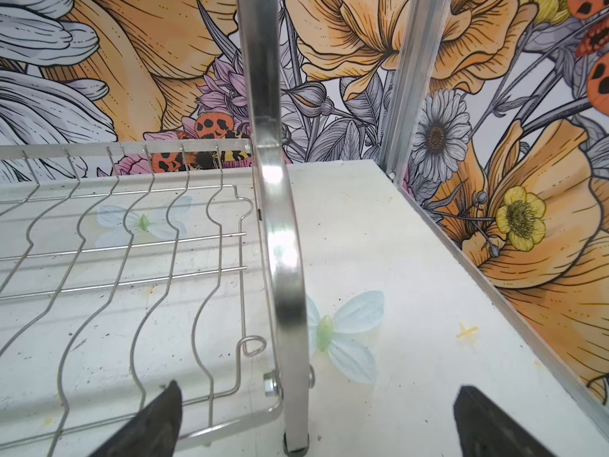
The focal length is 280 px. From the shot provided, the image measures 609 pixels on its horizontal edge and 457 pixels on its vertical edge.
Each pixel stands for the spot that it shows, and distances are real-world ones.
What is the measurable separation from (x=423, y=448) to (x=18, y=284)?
1.157ft

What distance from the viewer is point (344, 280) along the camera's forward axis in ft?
0.885

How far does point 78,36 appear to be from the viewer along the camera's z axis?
1.088 feet

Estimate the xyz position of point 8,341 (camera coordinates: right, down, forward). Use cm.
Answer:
(-22.3, 8.0, 21.9)

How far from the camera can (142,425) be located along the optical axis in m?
0.073

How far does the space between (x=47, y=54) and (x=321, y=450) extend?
456 millimetres

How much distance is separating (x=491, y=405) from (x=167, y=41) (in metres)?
0.433

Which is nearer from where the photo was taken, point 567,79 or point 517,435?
point 517,435

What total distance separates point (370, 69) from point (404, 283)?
31.4 centimetres

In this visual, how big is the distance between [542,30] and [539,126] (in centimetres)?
8.0

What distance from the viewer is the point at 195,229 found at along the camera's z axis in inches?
12.71

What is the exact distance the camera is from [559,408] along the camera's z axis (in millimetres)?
184

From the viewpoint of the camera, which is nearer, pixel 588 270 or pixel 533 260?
pixel 588 270

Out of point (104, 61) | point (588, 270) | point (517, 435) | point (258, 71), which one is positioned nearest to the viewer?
point (517, 435)

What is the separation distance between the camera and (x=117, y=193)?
0.371m

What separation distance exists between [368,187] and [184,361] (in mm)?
307

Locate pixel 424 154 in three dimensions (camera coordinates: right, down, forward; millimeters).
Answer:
(192, -108, 439)

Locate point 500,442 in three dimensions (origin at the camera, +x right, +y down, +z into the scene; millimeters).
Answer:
(49, 50, 64)

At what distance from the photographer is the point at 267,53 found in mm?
104

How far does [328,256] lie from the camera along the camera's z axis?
0.968 feet

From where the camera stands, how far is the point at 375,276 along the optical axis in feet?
0.901

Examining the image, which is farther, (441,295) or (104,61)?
(104,61)

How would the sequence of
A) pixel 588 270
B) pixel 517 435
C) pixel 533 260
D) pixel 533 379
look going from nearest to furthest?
pixel 517 435 < pixel 533 379 < pixel 588 270 < pixel 533 260
